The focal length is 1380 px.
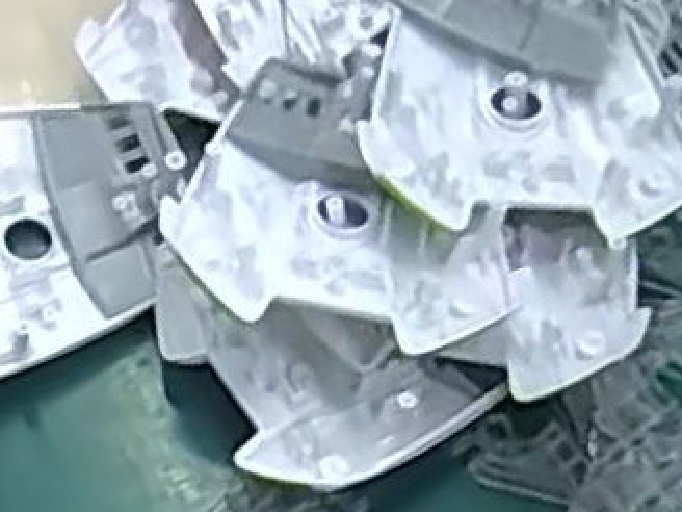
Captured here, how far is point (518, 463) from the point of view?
426 millimetres

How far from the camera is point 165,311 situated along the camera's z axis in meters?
0.429

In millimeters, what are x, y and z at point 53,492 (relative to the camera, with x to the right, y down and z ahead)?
(-85, 70, 406)

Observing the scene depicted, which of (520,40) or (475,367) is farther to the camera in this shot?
(520,40)

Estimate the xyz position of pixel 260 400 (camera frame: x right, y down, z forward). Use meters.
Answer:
(-0.024, 0.043, 0.410)

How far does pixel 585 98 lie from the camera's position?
44.9 cm

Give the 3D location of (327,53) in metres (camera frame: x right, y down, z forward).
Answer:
(-0.005, -0.069, 0.469)

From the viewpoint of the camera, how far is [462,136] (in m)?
0.441

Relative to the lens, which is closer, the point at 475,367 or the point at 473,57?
the point at 475,367

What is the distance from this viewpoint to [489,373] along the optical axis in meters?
0.407

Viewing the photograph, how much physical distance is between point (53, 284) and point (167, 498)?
80 mm

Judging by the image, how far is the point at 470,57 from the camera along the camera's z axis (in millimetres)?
453

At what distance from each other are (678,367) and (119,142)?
19.2cm

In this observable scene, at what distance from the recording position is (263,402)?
0.409 metres

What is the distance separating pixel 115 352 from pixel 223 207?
0.070 metres

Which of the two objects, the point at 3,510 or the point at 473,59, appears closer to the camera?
the point at 3,510

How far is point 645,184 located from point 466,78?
6.7 cm

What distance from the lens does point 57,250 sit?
44.5 cm

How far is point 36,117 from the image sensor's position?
45.3cm

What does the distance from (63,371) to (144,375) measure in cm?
2.8

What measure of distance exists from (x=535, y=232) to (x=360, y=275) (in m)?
0.064
